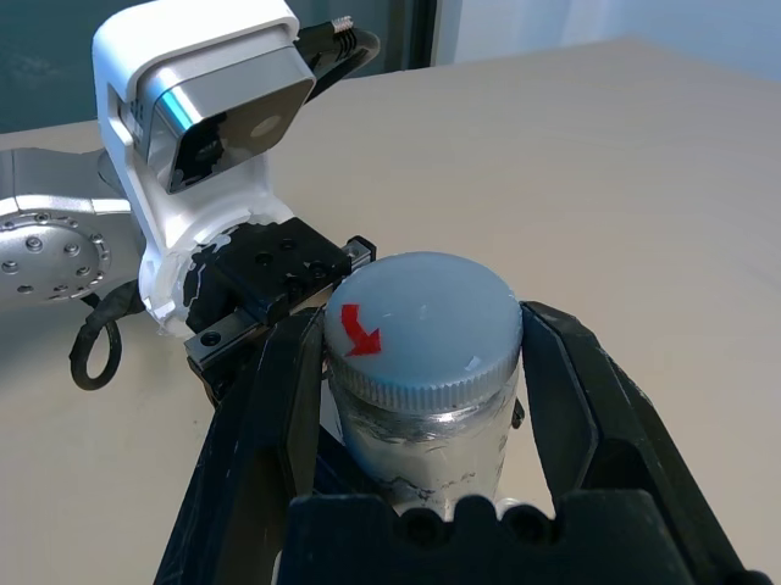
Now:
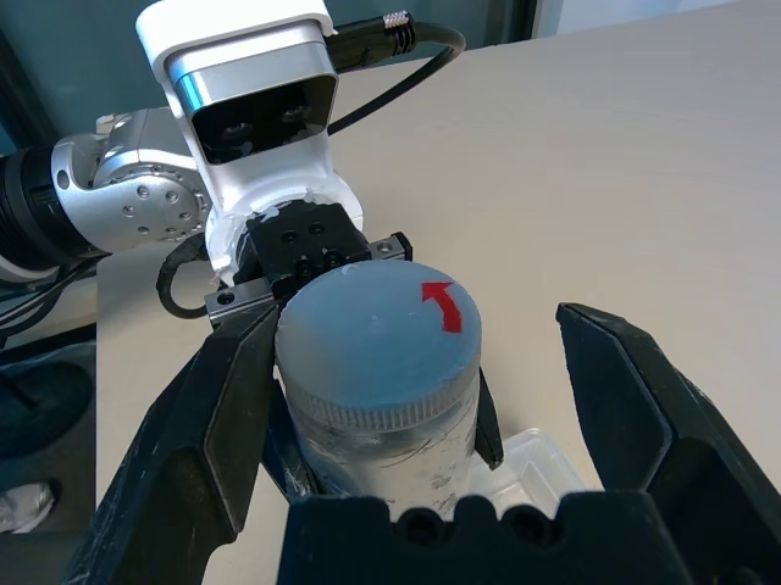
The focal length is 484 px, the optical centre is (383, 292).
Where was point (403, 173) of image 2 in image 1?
[319, 199]
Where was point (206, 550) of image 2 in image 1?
on the gripper
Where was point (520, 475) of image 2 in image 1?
hidden
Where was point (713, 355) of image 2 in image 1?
[649, 374]
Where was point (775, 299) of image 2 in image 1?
[691, 313]
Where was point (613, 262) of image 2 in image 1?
[542, 285]
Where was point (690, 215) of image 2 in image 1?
[604, 234]
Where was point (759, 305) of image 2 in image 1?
[680, 320]
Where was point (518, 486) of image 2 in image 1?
hidden
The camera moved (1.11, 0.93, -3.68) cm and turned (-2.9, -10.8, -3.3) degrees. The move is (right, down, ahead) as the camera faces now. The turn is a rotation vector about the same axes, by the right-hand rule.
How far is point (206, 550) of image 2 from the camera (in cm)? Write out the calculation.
Same point in image 1: it moves with the camera, so can't triangulate
Depth by eye: about 7.8 cm
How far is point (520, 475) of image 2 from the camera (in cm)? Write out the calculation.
Same point in image 1: hidden, so can't triangulate
Depth by eye: about 27.3 cm
